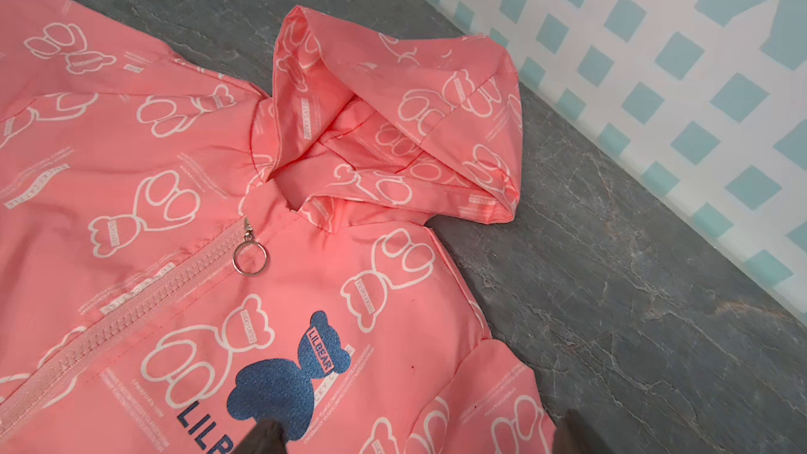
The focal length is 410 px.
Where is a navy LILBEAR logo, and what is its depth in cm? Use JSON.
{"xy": [271, 393], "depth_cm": 22.6}
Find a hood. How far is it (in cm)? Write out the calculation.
Pixel: (388, 123)
Edges: (259, 106), (520, 148)
Size in pixels = sqrt((520 - 259)^2 + (148 - 106)^2) = 264 px
Physical size: about 20.6 cm
Distance from the camera = focal length * physical size / size in pixels = 410 * 20.6 / 264 = 32.0 cm
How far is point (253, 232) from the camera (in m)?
0.277
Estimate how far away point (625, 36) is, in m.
0.411
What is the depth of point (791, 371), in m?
0.320
